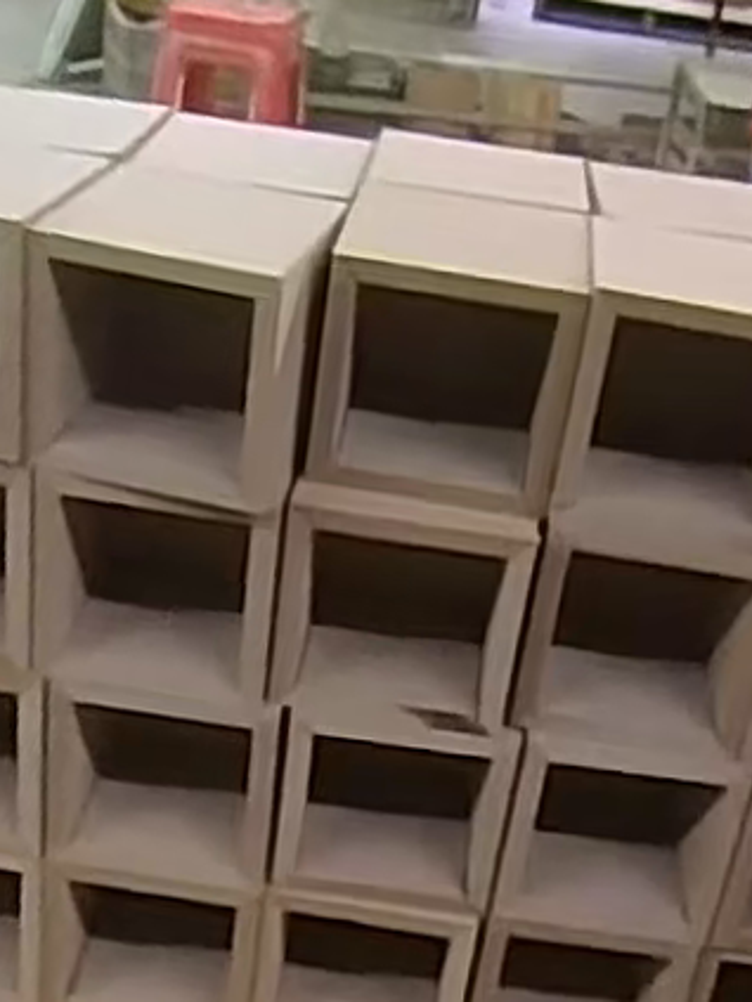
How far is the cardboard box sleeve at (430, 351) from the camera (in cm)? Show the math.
Endpoints: (470, 195), (419, 500)
Physical size ≈ 7.9 cm
Size in pixels = √((470 − 419)² + (500 − 195)²) = 309 px
Focal length ≈ 1500 px
Distance = focal length × physical size ÷ size in pixels = 1500 × 7.9 ÷ 309 = 38.3 cm
